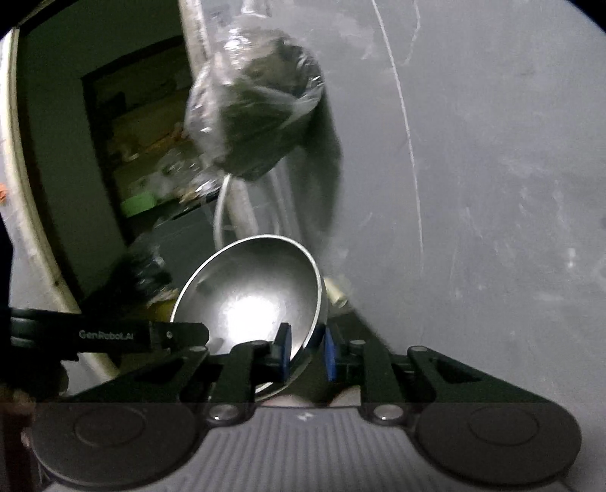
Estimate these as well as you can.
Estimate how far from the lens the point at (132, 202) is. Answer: About 1.632 meters.
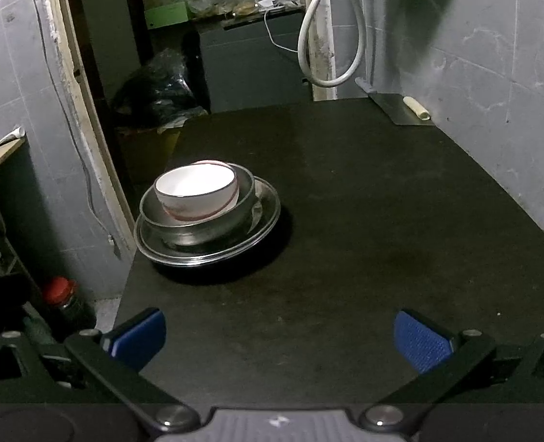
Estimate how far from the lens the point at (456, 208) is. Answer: About 0.393 meters.
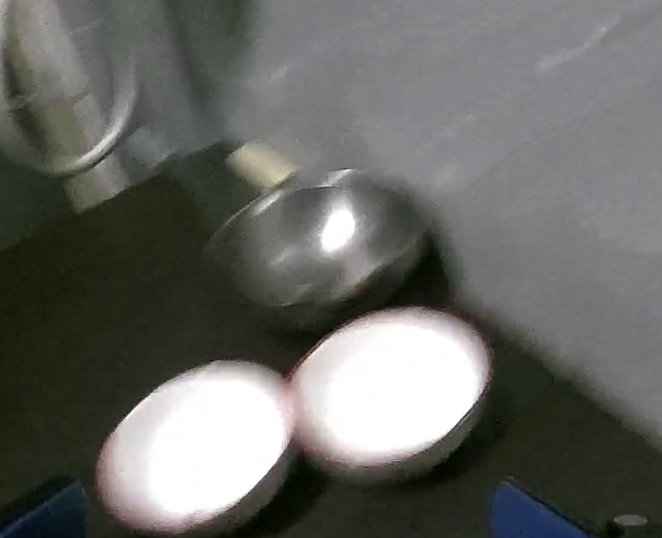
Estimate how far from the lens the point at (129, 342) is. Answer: About 0.394 meters.
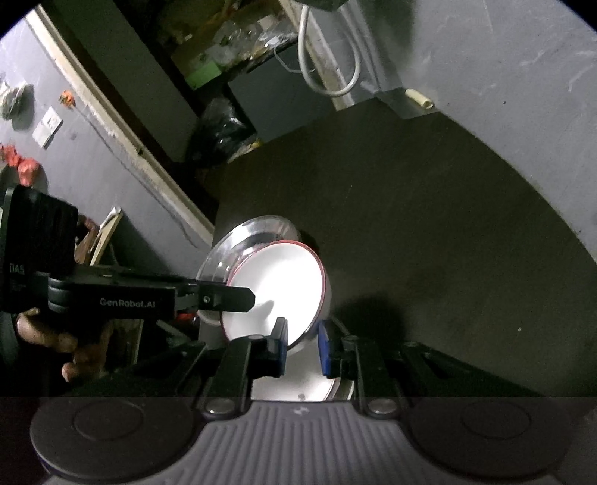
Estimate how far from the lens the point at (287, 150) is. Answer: About 0.563 meters.
